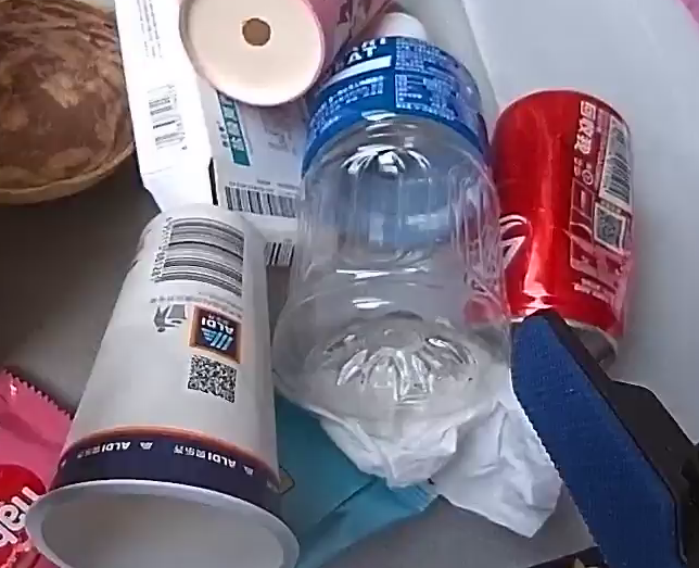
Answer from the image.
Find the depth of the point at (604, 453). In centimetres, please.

8.6

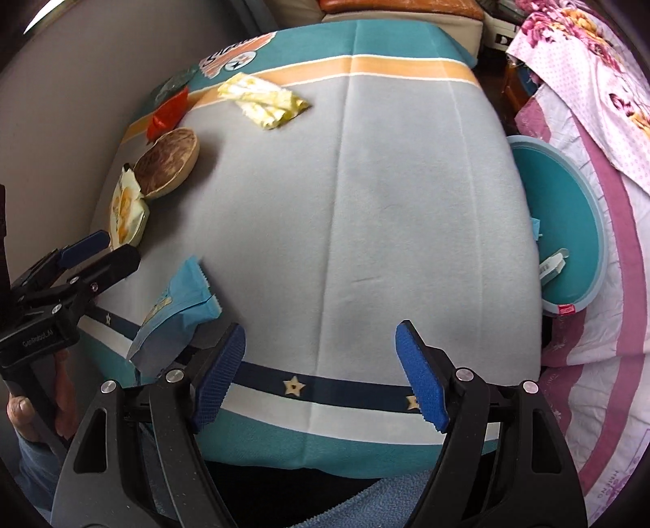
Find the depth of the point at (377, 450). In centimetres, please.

14.2

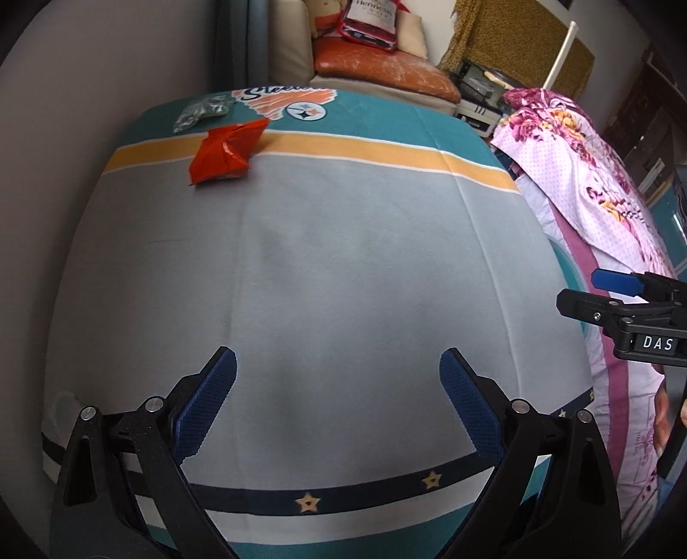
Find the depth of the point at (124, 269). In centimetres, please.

17.6

